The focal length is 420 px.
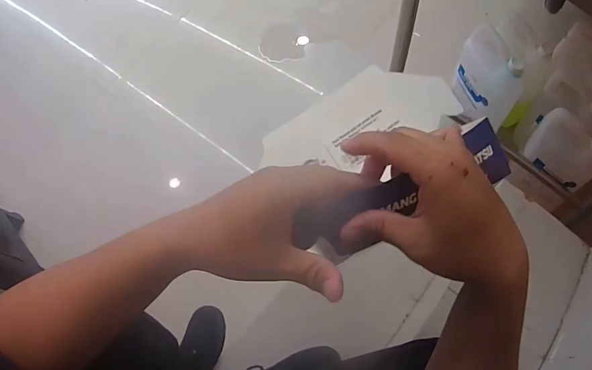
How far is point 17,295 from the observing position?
10.31 inches

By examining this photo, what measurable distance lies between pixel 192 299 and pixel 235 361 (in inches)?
6.52

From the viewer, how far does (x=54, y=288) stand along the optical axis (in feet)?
0.869

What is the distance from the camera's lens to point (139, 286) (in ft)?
0.970

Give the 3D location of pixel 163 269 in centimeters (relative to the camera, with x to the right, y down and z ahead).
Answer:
(-9.6, 6.4, 29.4)

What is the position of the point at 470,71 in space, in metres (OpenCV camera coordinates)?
(0.475, -0.279, 1.002)

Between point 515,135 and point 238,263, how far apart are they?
108.7cm

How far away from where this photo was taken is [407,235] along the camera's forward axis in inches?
11.21

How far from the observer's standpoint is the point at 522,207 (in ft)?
2.297

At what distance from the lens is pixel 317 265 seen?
0.287 metres

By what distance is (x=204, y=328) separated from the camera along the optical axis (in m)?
0.792

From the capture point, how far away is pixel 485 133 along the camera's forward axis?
35.8cm

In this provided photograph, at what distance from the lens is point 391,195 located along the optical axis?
32.1 cm

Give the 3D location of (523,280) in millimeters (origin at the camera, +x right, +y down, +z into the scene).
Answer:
(177, 73, 277)
